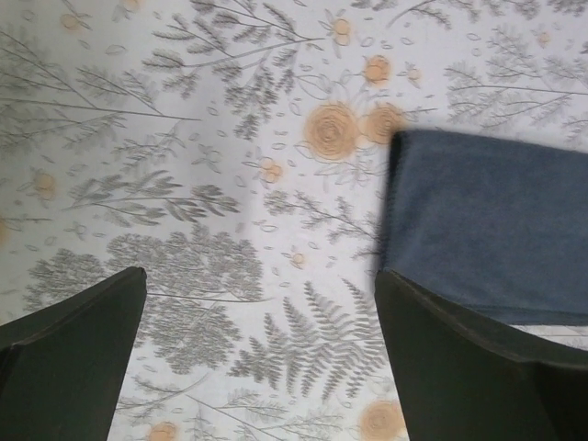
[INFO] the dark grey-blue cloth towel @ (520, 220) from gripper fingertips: 27.6 centimetres
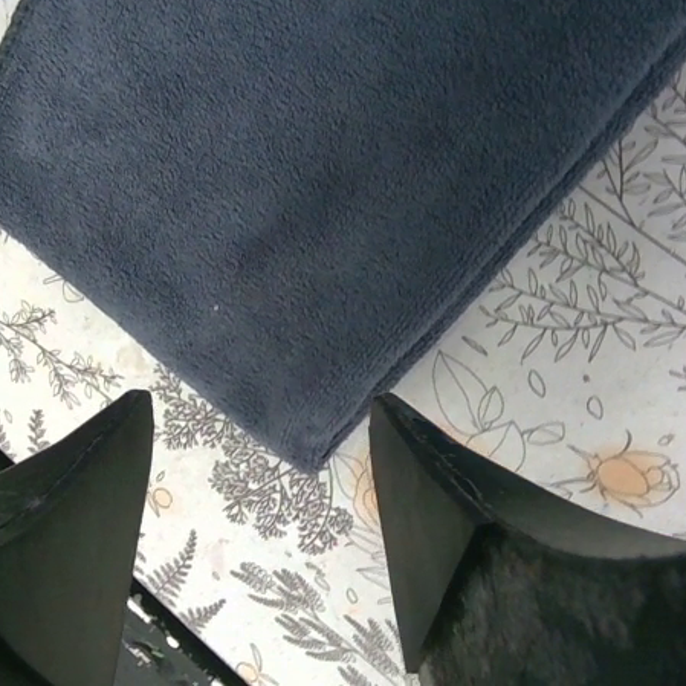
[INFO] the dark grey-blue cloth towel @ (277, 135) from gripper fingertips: 7.2 centimetres
